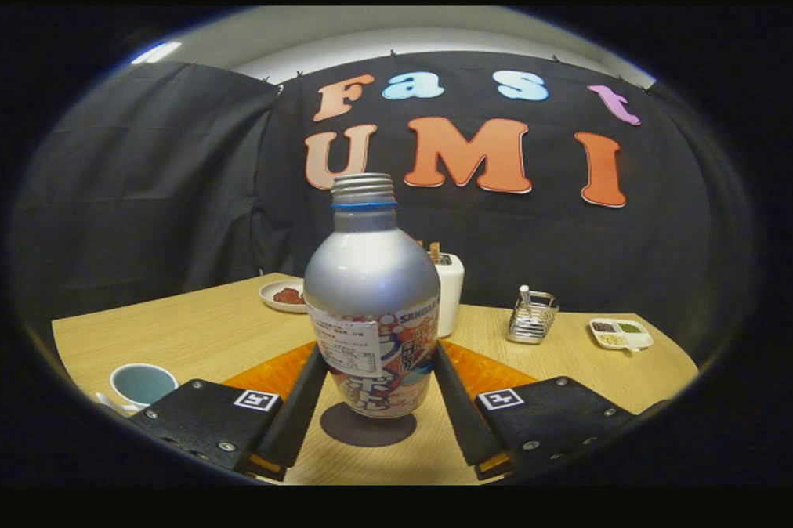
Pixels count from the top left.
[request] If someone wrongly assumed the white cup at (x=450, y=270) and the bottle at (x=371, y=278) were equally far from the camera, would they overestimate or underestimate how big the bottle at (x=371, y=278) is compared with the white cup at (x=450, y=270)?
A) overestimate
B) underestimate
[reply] A
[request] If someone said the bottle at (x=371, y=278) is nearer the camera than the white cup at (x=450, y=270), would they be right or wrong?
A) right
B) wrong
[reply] A
